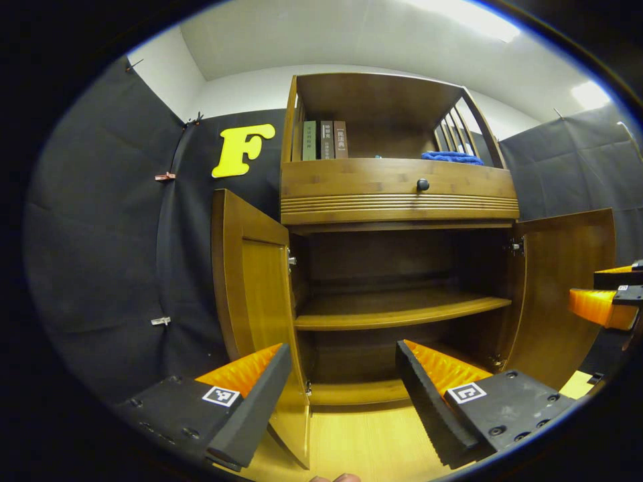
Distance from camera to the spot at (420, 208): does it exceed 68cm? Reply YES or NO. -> NO
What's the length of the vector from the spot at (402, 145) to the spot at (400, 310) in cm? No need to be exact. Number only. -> 75
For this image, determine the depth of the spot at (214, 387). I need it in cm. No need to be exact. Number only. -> 7
